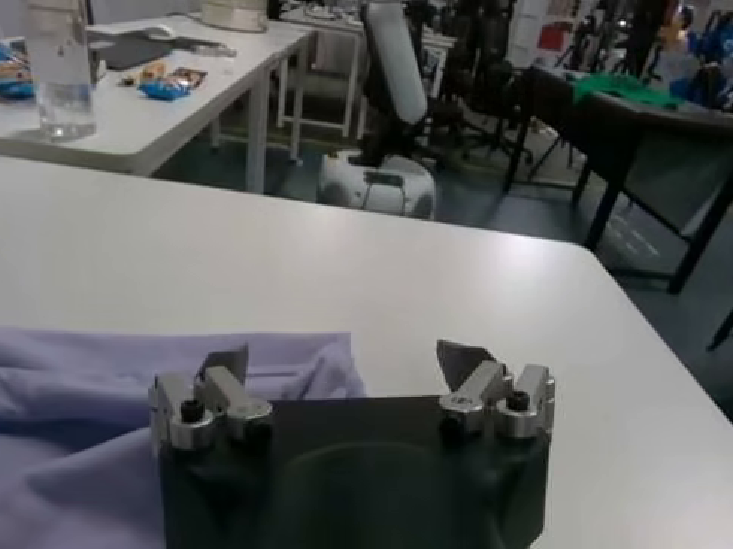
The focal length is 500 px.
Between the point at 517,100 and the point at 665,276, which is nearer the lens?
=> The point at 665,276 is nearer the lens.
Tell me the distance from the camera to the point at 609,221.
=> I'd say 2.98 m.
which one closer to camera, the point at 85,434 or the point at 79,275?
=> The point at 85,434 is the nearer one.
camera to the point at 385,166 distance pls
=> 2.42 m, roughly.
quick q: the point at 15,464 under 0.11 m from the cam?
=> No.
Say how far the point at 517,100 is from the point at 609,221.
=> It's about 0.91 m.
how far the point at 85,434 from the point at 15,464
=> 0.03 m or so.
